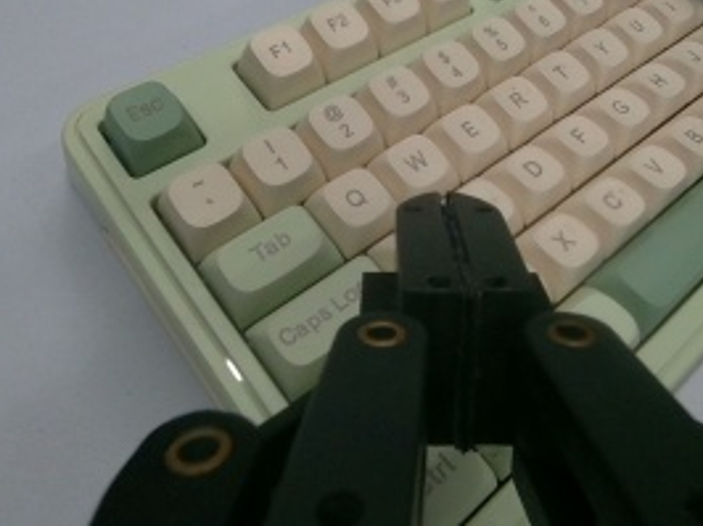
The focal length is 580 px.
**If the keyboard at 532,77 were slid sideways to the farther side edge of the photo, which edge would it reach, left or right?
A: right
B: left**
B

**If the keyboard at 532,77 were knocked straight sideways toward the closer of the photo's left and right edges, which edge would it head for, left or right?
A: left
B: right**
B

